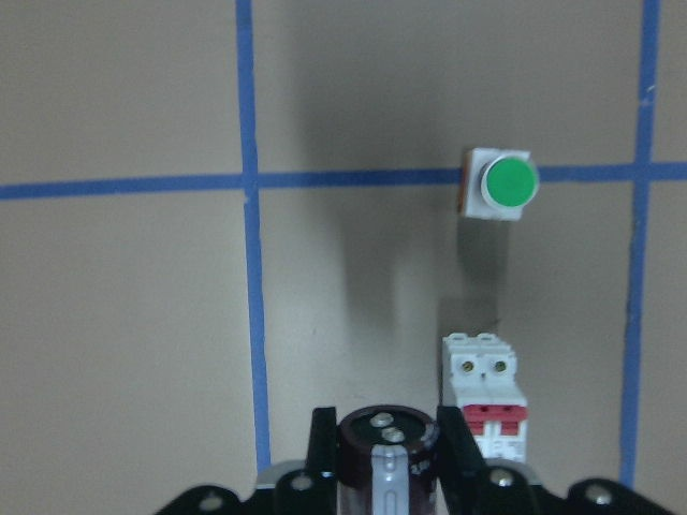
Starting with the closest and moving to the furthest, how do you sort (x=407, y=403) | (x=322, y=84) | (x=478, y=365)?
1. (x=478, y=365)
2. (x=322, y=84)
3. (x=407, y=403)

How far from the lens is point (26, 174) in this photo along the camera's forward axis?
1.008ft

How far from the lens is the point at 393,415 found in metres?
0.157

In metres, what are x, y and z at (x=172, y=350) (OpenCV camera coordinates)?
(-0.112, 0.060, 0.317)

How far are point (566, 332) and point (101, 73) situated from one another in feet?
1.055

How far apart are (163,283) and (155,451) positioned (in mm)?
112

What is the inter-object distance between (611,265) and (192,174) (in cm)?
25.8

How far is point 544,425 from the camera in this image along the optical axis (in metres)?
0.311

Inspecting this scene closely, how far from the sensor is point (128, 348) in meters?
0.318

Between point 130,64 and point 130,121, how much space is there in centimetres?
3.3

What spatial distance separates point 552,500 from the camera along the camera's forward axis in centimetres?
11.2

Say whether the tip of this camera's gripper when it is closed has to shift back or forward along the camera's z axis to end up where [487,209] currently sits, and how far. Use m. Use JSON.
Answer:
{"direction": "forward", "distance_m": 0.101}

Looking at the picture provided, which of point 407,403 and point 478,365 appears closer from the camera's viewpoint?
point 478,365

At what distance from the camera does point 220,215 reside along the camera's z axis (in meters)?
0.304

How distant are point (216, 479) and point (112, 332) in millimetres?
117

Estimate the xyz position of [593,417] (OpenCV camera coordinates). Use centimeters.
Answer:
(15.2, 10.1, 30.8)

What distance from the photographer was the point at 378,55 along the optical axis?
11.36 inches

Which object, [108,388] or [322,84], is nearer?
[322,84]

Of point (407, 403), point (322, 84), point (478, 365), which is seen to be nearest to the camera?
point (478, 365)

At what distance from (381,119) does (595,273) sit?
0.157 metres

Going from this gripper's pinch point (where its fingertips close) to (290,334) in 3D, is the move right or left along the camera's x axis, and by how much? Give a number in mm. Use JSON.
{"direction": "left", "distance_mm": 48}

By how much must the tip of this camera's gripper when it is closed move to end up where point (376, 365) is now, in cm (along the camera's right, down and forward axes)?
(0.6, 1.0, 15.0)

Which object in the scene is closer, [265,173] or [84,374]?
[265,173]

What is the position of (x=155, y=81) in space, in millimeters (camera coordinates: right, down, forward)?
(-115, -105, 296)

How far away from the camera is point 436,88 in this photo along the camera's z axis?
0.289 metres

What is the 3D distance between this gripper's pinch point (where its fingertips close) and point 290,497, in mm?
59

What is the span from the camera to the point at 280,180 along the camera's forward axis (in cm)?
30.0
